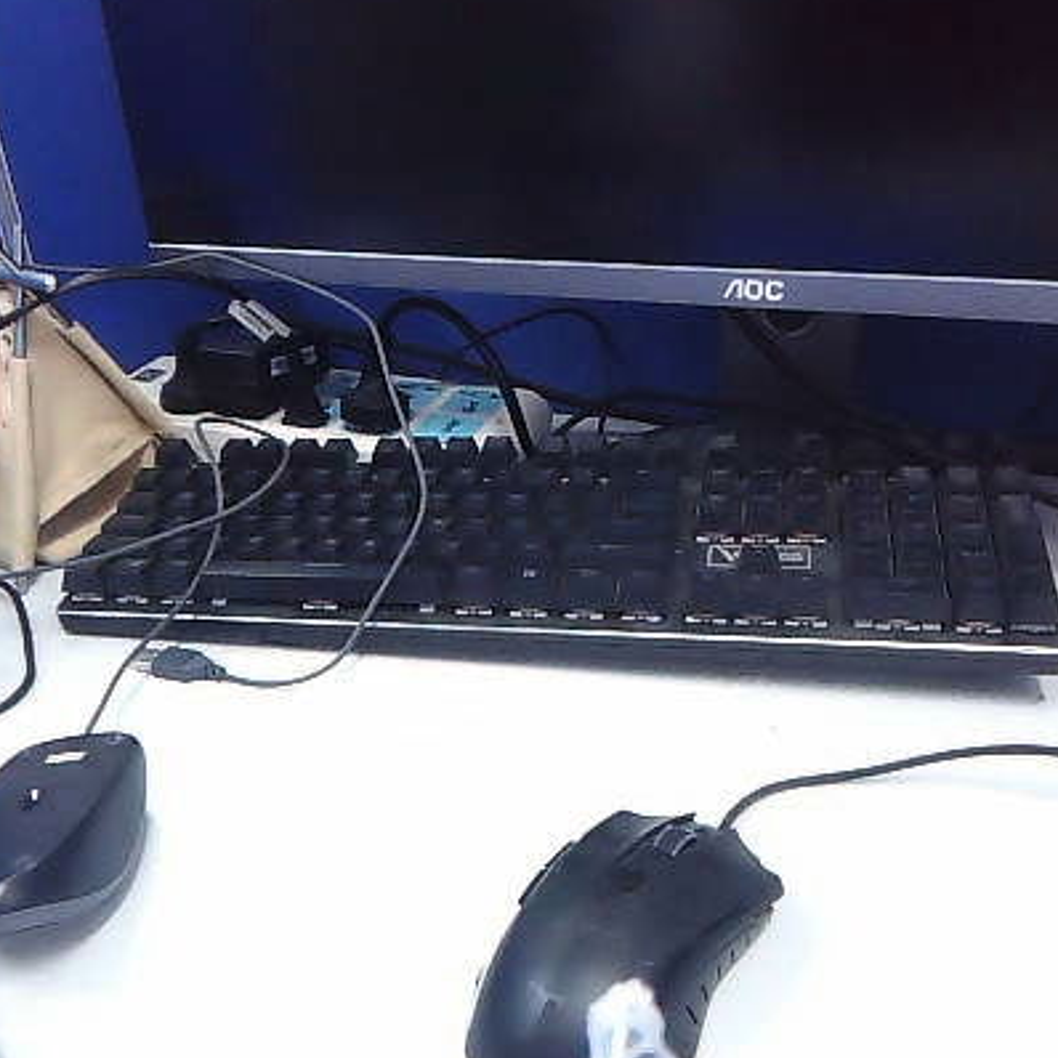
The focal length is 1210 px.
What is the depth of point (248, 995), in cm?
38.8
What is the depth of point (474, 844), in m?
0.435
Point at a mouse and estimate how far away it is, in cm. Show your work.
Pixel: (655, 902)
Endpoints: (518, 915), (703, 1015)
Size in the image = √((703 - 518)² + (1015 - 915)²) = 210 px
Real size ≈ 5.9 cm
Distance = focal length · real size / size in the image = 1210 · 5.9 / 210 = 34.0 cm
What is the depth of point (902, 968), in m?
0.373
